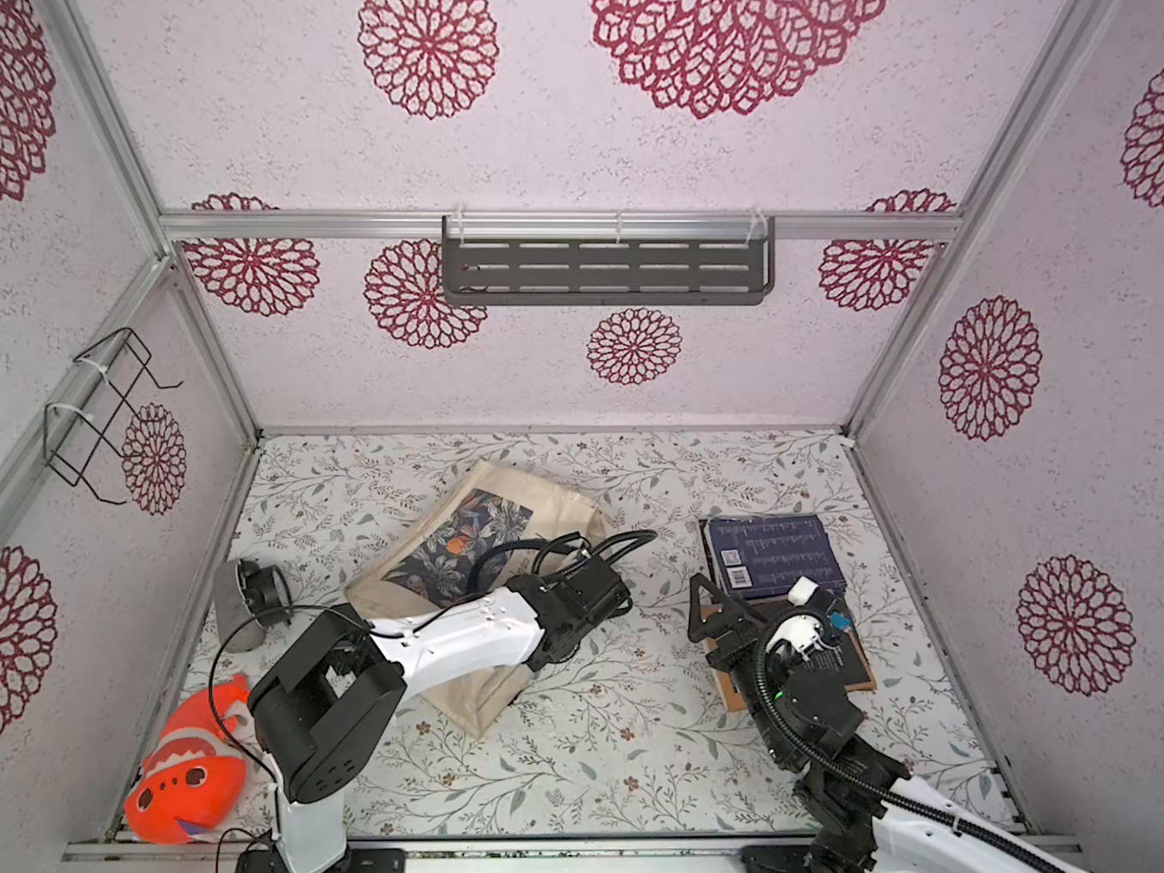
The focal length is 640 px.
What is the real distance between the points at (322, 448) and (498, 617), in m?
0.745
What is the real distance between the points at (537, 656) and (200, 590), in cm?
70.4
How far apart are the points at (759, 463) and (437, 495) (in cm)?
59.9
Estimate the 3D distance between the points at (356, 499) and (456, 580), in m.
0.296
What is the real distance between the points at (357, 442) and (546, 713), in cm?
62.6
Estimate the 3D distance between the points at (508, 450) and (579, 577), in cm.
53.5
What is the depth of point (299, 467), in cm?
118.3
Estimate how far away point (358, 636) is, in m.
0.506
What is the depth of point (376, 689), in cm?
46.1
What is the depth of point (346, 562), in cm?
104.6
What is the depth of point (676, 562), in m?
1.056
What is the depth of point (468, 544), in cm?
97.7
